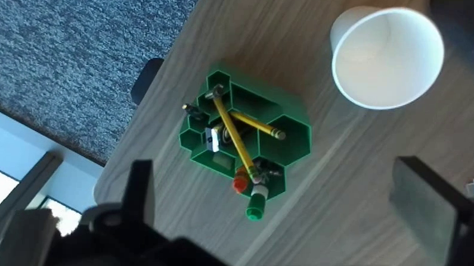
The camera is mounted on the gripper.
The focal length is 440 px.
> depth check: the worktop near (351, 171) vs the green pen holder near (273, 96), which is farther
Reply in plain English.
I think the worktop.
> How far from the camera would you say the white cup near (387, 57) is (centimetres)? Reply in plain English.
Maybe 45.0 centimeters.
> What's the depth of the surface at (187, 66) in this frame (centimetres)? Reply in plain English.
It's roughly 49.6 centimeters from the lens.
